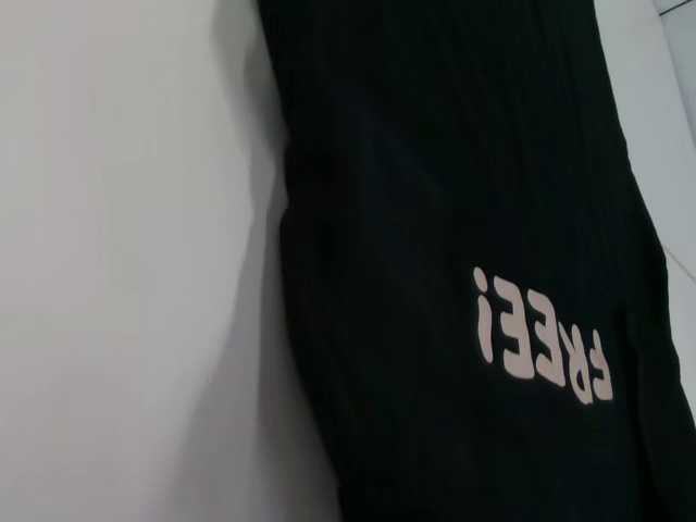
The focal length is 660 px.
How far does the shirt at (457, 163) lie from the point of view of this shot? 14.4in.
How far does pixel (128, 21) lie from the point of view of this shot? 8.4in.
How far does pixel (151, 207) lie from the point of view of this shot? 7.8in.
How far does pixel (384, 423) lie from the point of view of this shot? 9.3in.
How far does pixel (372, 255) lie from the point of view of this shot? 9.5in.
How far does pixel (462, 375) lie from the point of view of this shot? 11.8in.
